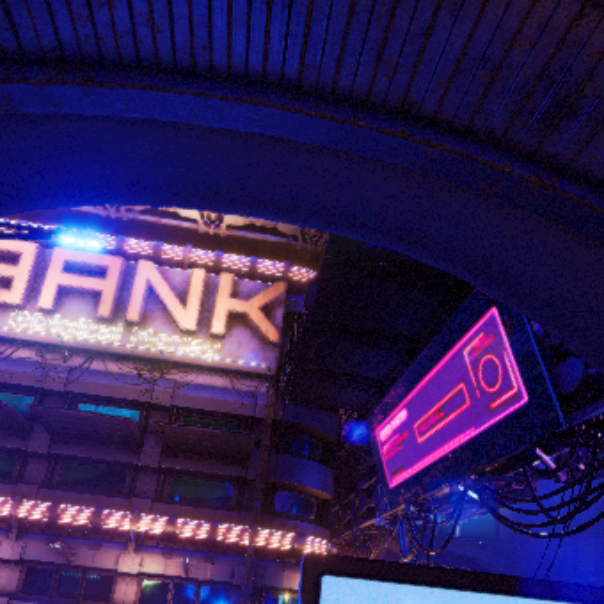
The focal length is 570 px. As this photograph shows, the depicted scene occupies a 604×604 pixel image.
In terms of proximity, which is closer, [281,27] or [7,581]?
[281,27]

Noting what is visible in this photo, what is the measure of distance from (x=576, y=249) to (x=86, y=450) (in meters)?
23.5

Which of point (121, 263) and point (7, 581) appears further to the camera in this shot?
point (121, 263)

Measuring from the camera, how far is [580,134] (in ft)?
19.3

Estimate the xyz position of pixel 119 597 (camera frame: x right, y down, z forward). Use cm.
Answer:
(-790, 1283, 2279)

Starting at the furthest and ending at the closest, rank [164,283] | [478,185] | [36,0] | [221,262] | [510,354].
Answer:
[221,262] > [164,283] > [510,354] > [478,185] > [36,0]

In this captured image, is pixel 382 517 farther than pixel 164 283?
No

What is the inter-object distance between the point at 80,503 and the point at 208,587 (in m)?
6.83

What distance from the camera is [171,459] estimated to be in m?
25.6

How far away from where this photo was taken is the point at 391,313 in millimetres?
18882

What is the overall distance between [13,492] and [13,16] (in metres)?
23.7

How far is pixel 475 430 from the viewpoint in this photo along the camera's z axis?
636 inches

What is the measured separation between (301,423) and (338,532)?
1216cm

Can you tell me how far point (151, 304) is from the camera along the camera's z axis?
92.2 ft

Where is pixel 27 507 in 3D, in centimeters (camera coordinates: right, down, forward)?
(-1169, 879, 2297)

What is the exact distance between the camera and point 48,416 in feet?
75.7

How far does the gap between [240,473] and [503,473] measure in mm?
12871

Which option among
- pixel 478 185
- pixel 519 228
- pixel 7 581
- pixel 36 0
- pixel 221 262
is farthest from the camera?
pixel 221 262

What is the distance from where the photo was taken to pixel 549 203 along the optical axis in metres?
6.29

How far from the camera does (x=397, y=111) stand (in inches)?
248

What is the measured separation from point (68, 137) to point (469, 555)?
48.8 meters

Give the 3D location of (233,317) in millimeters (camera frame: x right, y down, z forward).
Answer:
(-3406, 949, 28344)

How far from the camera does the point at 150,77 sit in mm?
6097
